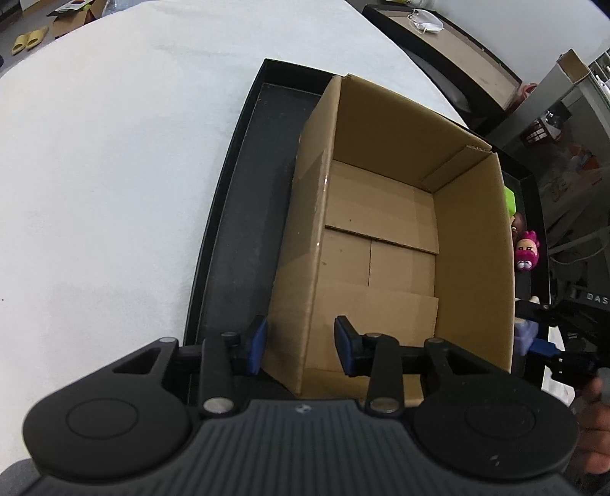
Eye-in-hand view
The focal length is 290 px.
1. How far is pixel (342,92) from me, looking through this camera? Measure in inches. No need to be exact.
Around 7 inches.
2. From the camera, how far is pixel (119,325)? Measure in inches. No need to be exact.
Around 7 inches.
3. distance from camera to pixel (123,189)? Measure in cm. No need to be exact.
Around 20 centimetres.
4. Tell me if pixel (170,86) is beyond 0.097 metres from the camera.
Yep.
